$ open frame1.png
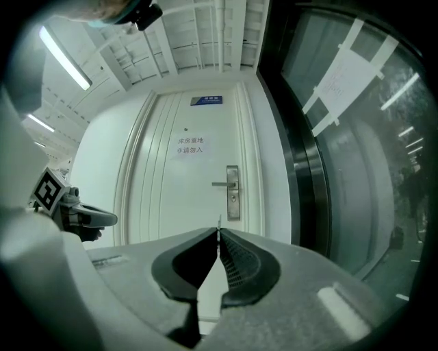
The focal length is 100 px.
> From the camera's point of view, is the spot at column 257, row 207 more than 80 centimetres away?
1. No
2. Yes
1.
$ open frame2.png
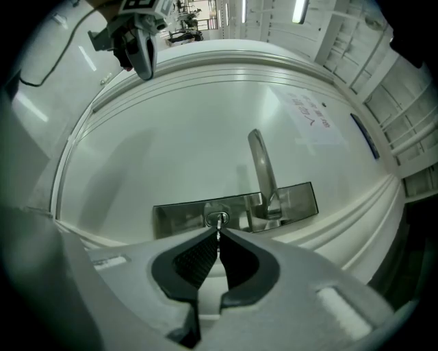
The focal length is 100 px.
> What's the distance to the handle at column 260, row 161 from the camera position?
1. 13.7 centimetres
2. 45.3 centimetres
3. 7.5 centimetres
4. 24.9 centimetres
1.
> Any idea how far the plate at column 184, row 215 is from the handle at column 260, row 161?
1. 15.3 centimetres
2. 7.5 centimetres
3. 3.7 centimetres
1.
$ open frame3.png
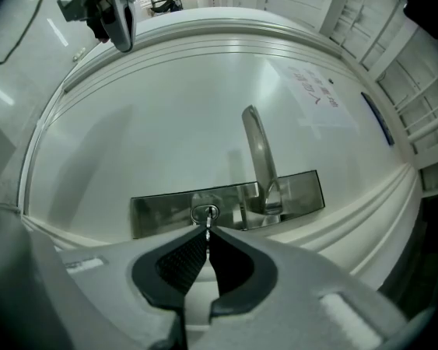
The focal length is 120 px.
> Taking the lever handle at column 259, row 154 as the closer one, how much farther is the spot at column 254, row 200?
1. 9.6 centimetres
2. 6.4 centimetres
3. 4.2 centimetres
3.
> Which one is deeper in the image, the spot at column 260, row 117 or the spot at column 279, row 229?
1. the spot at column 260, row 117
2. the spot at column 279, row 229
1.
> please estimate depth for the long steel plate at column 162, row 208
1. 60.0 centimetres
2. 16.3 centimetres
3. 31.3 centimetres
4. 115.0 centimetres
2.
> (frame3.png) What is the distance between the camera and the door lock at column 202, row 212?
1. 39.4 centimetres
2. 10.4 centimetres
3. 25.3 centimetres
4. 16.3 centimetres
4.
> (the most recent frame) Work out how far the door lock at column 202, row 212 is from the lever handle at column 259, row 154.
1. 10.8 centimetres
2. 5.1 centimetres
1.
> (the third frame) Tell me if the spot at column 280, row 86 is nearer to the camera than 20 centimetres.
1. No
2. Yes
1.
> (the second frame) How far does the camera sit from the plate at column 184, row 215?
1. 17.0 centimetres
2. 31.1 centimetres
1.
